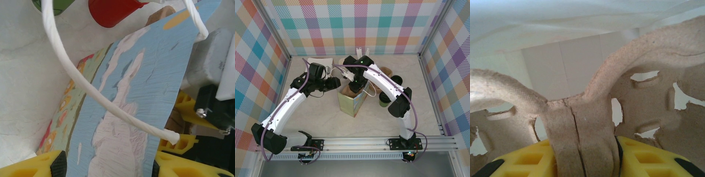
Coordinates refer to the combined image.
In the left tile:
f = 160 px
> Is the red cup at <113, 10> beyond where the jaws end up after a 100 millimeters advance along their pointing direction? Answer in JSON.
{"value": true}
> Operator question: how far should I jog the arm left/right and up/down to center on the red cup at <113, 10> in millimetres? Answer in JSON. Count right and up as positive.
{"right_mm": 22, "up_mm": 92}
